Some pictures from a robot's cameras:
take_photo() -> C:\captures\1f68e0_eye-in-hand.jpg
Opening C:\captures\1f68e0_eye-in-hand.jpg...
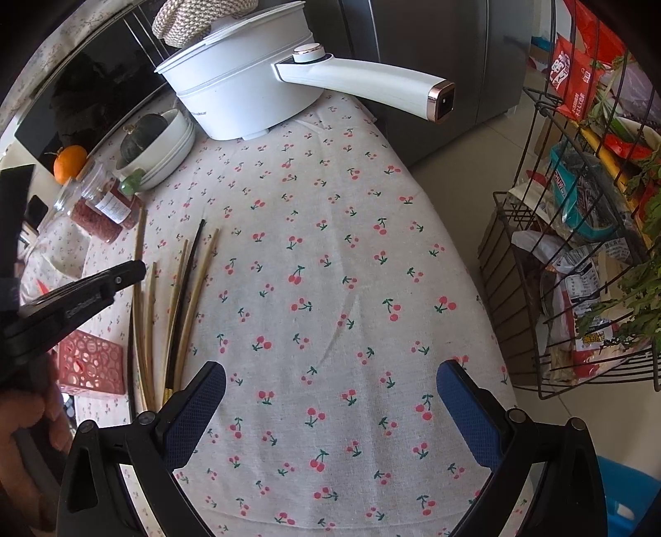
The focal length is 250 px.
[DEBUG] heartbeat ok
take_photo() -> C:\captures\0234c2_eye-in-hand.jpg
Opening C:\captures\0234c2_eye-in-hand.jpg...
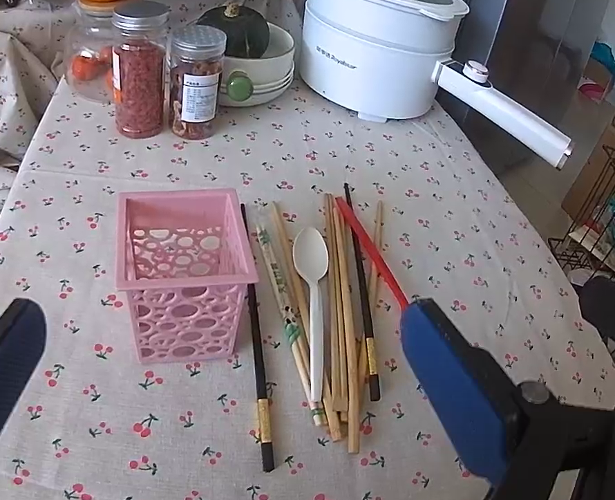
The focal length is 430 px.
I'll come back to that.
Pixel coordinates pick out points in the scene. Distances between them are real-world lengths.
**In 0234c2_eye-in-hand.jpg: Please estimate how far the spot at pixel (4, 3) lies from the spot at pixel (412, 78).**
0.622 m

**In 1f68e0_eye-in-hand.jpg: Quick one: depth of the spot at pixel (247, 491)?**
0.156 m

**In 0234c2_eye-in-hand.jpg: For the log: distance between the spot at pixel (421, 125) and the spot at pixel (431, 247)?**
0.241 m

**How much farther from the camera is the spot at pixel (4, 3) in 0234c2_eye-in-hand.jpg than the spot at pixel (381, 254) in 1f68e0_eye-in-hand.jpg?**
0.237 m

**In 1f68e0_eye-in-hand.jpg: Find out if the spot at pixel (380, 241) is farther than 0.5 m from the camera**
nope

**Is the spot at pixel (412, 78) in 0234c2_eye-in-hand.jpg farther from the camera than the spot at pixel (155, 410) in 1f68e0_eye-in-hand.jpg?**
yep

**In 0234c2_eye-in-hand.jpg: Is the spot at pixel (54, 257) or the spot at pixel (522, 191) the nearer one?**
the spot at pixel (54, 257)

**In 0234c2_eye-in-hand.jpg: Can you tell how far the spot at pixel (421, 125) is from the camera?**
0.587 m

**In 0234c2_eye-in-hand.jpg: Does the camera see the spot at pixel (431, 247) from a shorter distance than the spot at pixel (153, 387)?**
nope

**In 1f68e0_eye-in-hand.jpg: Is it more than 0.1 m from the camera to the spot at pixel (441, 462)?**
yep

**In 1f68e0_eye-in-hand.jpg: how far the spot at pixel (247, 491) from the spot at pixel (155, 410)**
0.129 m

